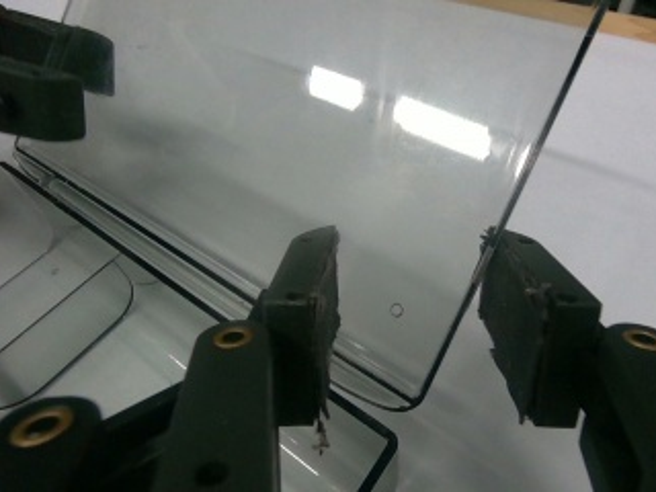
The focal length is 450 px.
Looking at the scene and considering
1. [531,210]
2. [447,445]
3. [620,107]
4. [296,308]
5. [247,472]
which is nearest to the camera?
[247,472]

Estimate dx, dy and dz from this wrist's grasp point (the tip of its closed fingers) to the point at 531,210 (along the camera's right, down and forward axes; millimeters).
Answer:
(68, -22, 71)

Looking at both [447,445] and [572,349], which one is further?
[447,445]

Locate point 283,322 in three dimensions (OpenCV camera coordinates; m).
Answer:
(-0.007, 0.013, 0.076)

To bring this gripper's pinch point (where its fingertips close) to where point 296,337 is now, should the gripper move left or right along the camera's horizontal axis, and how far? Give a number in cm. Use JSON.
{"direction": "left", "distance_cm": 2.4}

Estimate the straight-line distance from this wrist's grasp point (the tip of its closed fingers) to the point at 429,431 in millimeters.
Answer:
58

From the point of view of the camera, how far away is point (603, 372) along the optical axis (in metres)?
0.061

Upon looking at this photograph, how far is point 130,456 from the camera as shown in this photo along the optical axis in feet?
0.212

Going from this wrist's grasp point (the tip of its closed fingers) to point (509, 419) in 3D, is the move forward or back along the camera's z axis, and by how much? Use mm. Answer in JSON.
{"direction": "forward", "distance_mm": 22}

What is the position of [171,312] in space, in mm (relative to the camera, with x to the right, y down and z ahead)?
(-59, 25, 175)

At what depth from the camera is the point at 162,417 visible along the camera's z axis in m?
0.068

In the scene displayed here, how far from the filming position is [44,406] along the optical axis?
0.062 meters

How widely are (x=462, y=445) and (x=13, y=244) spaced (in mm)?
213

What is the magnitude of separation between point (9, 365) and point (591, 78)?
0.300 m

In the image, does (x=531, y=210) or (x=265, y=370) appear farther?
(x=531, y=210)

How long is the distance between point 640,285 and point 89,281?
0.217 m

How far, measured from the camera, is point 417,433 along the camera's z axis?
0.445 ft

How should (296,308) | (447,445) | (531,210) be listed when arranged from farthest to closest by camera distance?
1. (531,210)
2. (447,445)
3. (296,308)

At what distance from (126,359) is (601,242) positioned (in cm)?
18.5

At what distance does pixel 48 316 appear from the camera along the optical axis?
0.185 metres

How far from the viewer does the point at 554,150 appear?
0.666 feet

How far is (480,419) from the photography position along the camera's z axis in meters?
0.135

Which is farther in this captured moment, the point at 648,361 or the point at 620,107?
the point at 620,107

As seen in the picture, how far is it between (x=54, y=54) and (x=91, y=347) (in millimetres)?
112

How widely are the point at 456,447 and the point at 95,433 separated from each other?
0.348 feet

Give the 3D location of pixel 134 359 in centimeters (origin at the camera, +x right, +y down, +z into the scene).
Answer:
(-6.9, 4.1, 16.6)

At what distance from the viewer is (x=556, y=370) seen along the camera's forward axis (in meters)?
0.069
